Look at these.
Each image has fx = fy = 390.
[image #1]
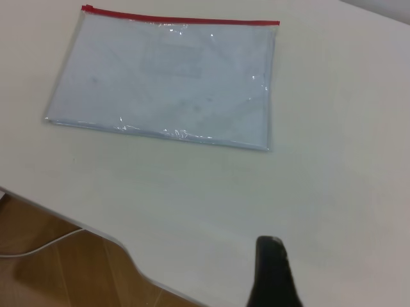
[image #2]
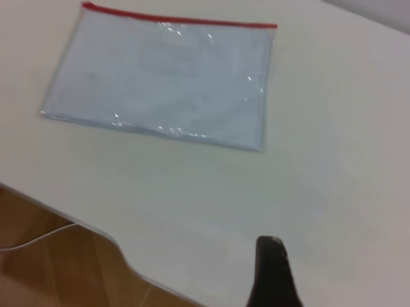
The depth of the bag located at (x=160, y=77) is 59.4 cm.
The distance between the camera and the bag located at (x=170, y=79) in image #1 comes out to 58.9 cm.
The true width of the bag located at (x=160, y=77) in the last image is 31.4 cm.
